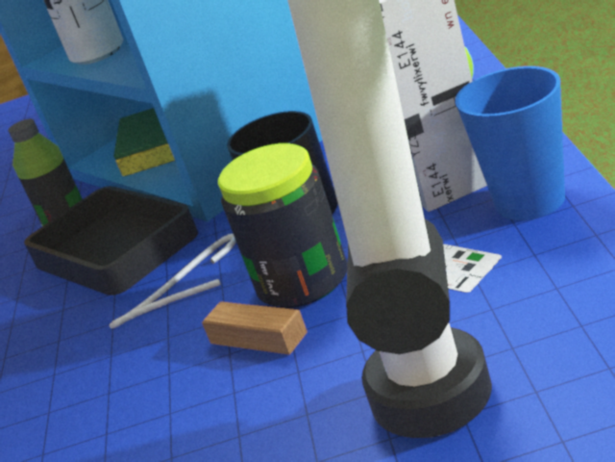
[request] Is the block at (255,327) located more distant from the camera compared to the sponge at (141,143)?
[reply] no
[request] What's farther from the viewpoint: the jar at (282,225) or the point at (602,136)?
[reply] the point at (602,136)
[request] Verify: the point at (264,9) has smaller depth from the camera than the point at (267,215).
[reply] no
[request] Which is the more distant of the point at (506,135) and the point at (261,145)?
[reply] the point at (261,145)
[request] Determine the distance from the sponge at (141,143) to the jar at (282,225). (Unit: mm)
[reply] 398 millimetres
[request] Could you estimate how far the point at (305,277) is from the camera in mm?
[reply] 878 millimetres
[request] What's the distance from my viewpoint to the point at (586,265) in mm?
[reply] 831 millimetres
